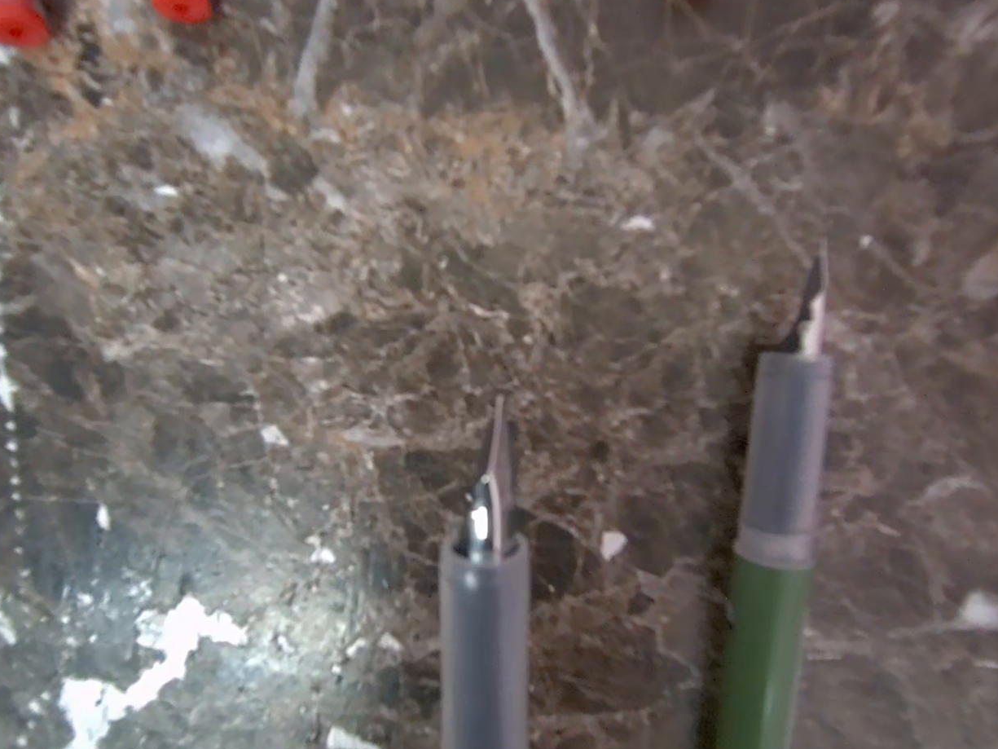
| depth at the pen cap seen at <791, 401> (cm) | 8.4 |
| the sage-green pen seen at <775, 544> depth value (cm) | 8.7 |
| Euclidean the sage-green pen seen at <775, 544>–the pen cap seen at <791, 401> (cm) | 2.1 |
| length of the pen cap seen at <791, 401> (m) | 0.031 |
